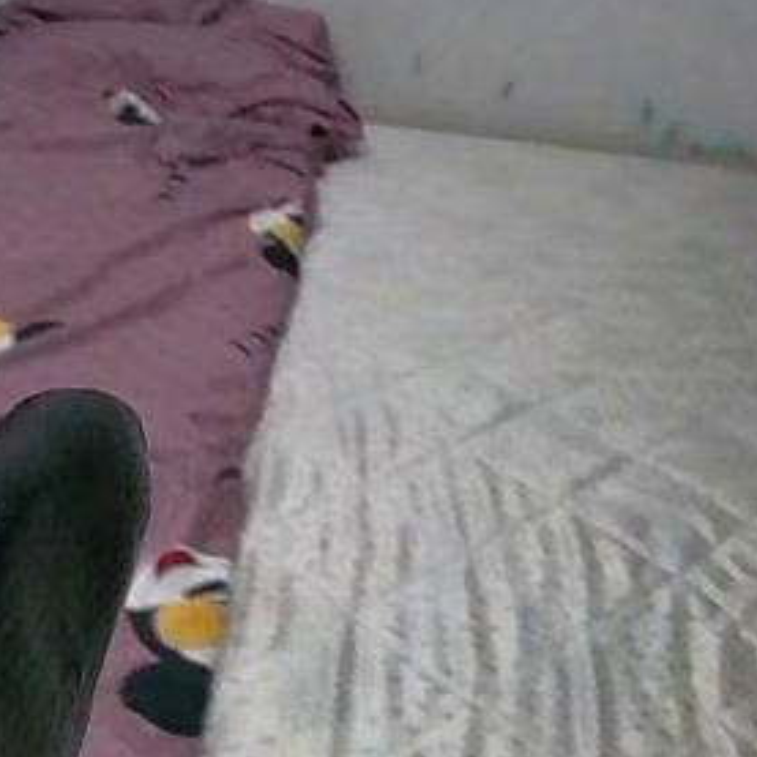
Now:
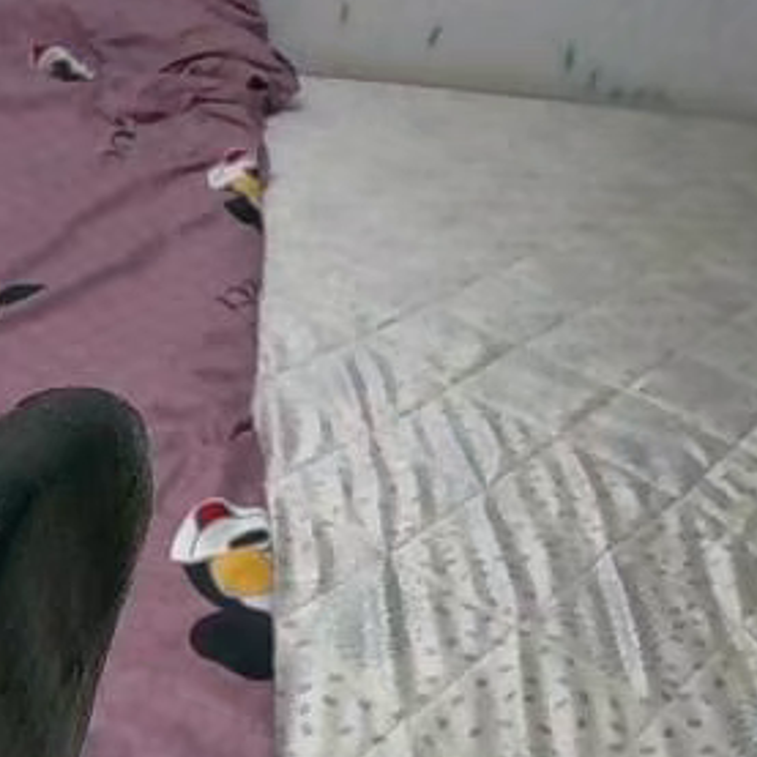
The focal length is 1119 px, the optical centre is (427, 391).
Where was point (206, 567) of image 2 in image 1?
[152, 616]
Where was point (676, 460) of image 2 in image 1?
[680, 535]
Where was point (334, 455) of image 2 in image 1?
[320, 507]
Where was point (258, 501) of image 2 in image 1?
[227, 550]
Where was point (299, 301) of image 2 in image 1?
[319, 349]
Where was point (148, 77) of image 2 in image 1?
[211, 123]
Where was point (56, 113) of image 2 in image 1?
[113, 155]
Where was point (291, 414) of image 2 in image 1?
[284, 463]
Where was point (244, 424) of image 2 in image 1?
[229, 471]
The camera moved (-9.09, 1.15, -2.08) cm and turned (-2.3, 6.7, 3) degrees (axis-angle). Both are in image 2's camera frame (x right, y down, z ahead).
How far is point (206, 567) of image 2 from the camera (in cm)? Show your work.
In image 1: (152, 616)
Lens distortion: small
Without the rotation = (152, 616) rotated by (2.3, -6.7, -3) degrees = (23, 595)
Parallax in x = 23 − 206 = -183 px
Pixels from centre = 23 − 427 = -404 px
Depth = (focal length × move right − pixels from centre × move ahead) / parallax = (1119 × (-9.09) − (-404) × (-2.08)) / (-183) = (-10171.71 − 840.32) / (-183) = -11012.03 / (-183) = 60.2 cm
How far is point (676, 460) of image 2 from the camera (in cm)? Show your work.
In image 1: (680, 535)
Lens distortion: small
Without the rotation = (680, 535) rotated by (2.3, -6.7, -3) degrees = (551, 477)
Parallax in x = 551 − 676 = -125 px
Pixels from centre = 551 − 427 = 124 px
Depth = (focal length × move right − pixels from centre × move ahead) / parallax = (1119 × (-9.09) − 124 × (-2.08)) / (-125) = (-10171.71 − (-257.92)) / (-125) = -9913.79 / (-125) = 79.3 cm
